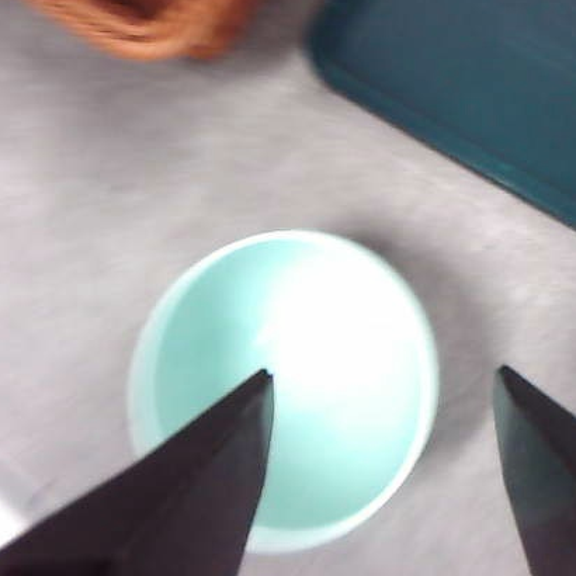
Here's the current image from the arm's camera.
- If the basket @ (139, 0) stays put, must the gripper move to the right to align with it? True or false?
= False
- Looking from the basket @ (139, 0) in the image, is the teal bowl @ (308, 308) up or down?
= down
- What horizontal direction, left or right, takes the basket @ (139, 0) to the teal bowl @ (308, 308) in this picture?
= right
